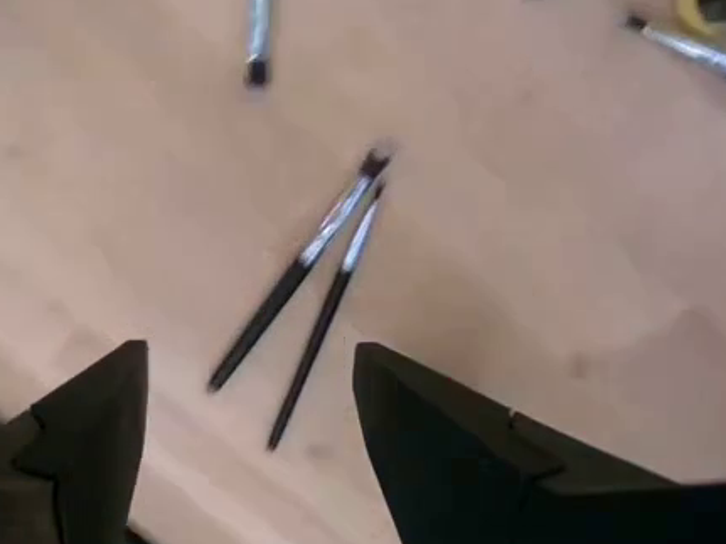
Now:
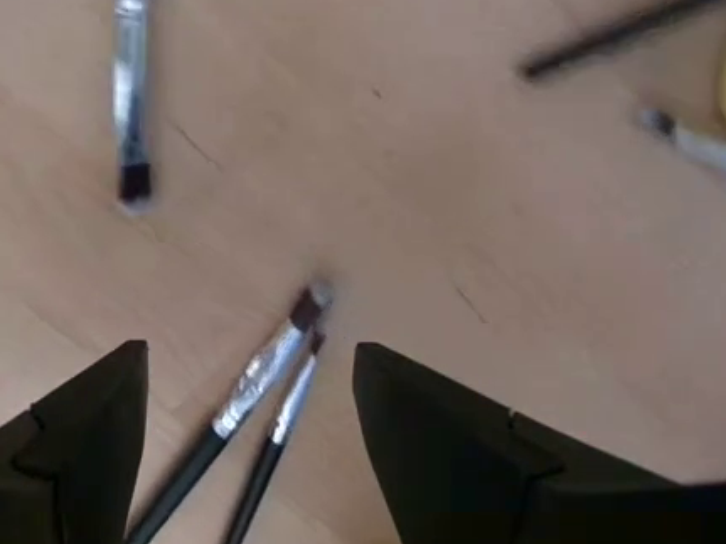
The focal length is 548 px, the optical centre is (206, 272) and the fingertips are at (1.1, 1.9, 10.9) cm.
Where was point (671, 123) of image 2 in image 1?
[642, 24]
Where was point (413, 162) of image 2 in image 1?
[450, 58]
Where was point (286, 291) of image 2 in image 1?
[357, 153]
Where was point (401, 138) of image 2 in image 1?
[442, 41]
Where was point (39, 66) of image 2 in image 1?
out of view
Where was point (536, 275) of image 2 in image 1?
[540, 144]
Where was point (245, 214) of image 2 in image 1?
[331, 97]
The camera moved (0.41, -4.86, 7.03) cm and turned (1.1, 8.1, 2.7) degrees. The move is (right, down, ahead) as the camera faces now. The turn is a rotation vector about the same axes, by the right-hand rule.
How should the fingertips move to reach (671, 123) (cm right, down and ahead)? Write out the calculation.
Same point in image 1: (642, 24)
Lens distortion: small
Corrected for the turn = (642, 24) rotated by (-1.1, -8.1, -2.7) degrees = (515, 42)
Shift in x = 515 - 671 = -156 px
Pixels from centre = 515 - 206 = 309 px
Depth = (focal length * move right - pixels from centre * move ahead) / shift = (548 * 0.41 - 309 * 7.03) / (-156) = (224.68 - 2172.27) / (-156) = -1947.59 / (-156) = 12.5 cm
Right of the camera: about 10.8 cm
Down from the camera: about -3.4 cm
Offset = (right, down, depth) - fingertips = (10.8, -3.4, 12.5) - (1.1, 1.9, 10.9) = (9.7, -5.3, 1.6) cm
Is that point where the fingertips would close? no
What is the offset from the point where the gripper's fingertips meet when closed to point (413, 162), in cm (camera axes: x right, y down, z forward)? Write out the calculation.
Same point in image 1: (450, 58)
Lens distortion: small
Corrected for the turn = (450, 58) rotated by (-1.1, -8.1, -2.7) degrees = (351, 71)
Shift in y = 71 - 162 = -91 px
Pixels from centre = 71 - 272 = -201 px
Depth = (focal length * move down - pixels from centre * move ahead) / shift = (548 * (-4.86) - (-201) * 7.03) / (-91) = (-2663.28 - (-1413.03)) / (-91) = -1250.25 / (-91) = 13.7 cm
Right of the camera = (x - centre x) * depth / focal length = (413 - 206) * 13.7 / 548 = 5.2 cm
Down from the camera = (y - centre y) * depth / focal length = (162 - 272) * 13.7 / 548 = -2.8 cm
Offset = (right, down, depth) - fingertips = (5.2, -2.8, 13.7) - (1.1, 1.9, 10.9) = (4.1, -4.7, 2.8) cm
Is that point where the fingertips would close? no
